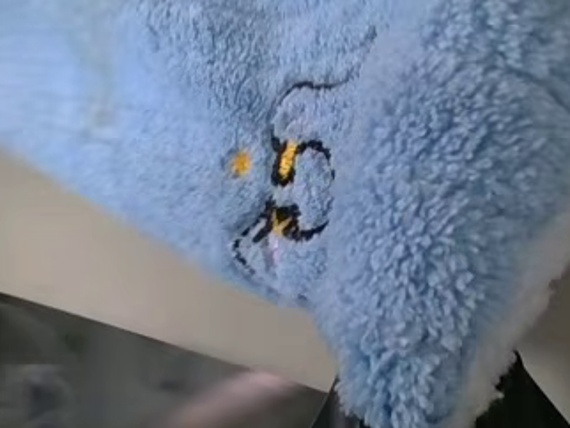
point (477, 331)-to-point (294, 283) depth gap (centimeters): 3.4
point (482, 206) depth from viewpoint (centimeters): 6.1
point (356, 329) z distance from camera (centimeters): 6.5
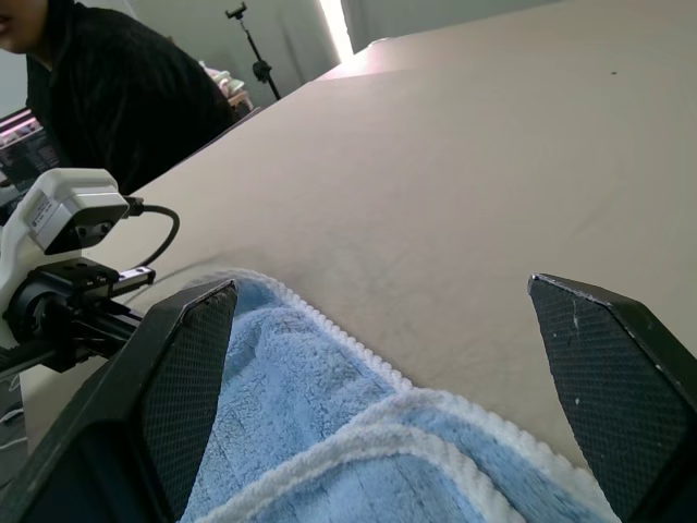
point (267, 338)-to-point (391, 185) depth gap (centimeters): 11.1
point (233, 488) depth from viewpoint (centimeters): 16.1
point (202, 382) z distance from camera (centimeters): 7.9
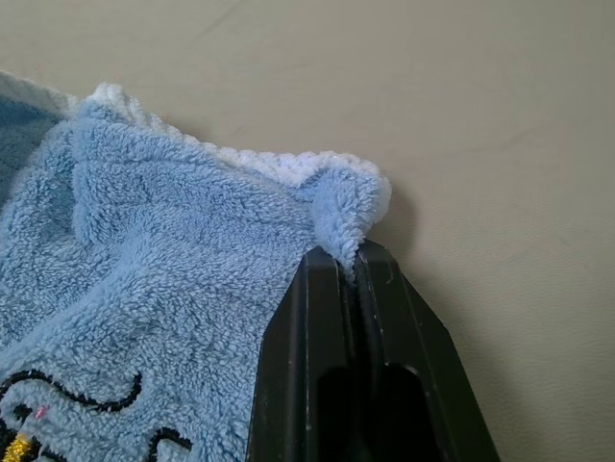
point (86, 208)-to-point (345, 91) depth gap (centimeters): 3.9
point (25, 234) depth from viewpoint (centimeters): 10.4
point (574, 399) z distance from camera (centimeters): 8.5
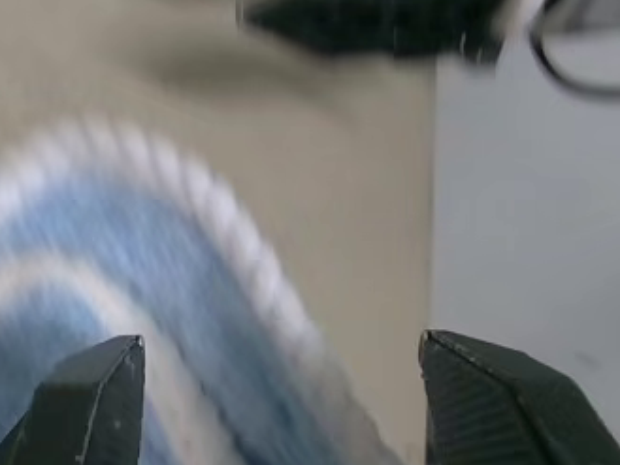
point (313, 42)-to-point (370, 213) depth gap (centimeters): 6.9
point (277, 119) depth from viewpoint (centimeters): 29.8
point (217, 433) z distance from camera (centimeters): 10.6
